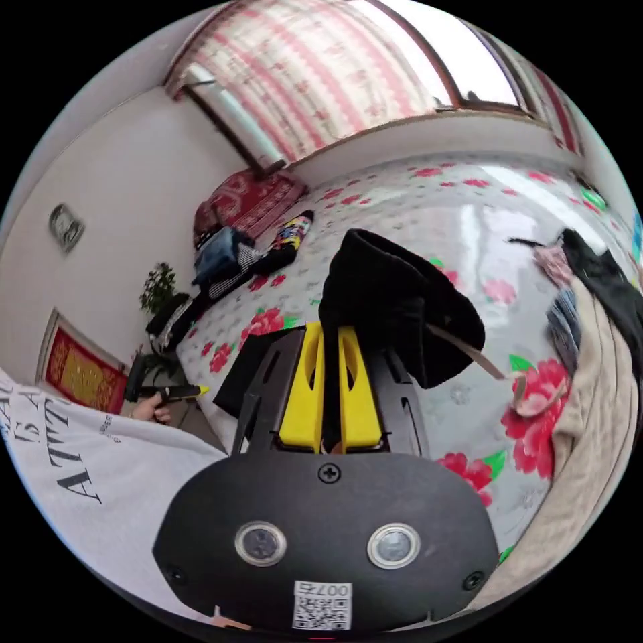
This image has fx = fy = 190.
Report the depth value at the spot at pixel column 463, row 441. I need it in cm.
20.5cm.

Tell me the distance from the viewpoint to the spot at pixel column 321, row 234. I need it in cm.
87.0cm.

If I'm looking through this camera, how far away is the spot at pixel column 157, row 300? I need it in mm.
1075mm.

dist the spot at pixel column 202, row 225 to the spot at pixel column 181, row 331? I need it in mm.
1127mm.

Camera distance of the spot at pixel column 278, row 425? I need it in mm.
62mm.

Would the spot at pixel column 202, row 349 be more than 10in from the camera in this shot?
Yes.

